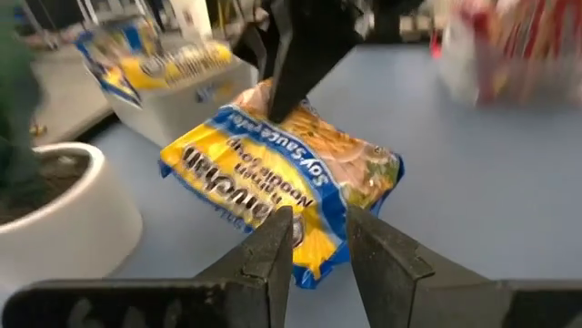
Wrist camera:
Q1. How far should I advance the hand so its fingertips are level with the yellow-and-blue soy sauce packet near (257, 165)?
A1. 6.9cm

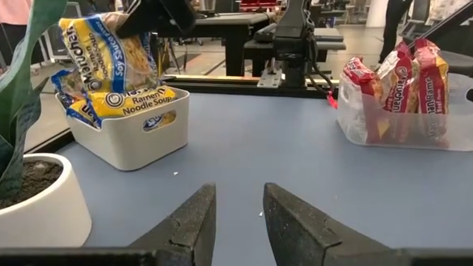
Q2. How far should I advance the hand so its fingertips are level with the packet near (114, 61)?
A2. 28.1cm

